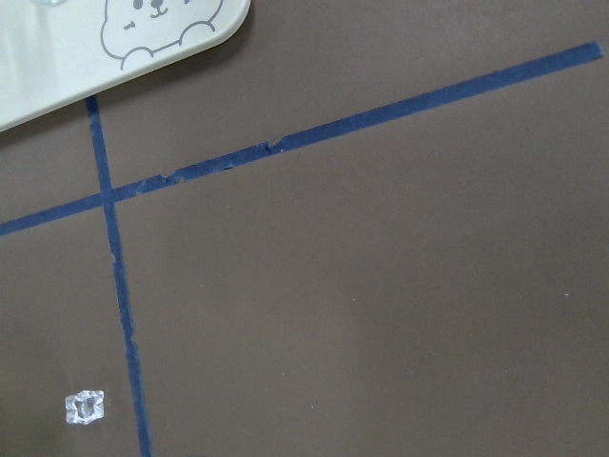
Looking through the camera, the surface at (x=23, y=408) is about 13.3 inches away.
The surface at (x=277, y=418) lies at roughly 11.0 inches from the camera.
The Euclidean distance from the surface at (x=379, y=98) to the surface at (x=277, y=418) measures 8.3 inches.
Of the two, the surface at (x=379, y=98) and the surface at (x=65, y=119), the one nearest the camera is the surface at (x=379, y=98).
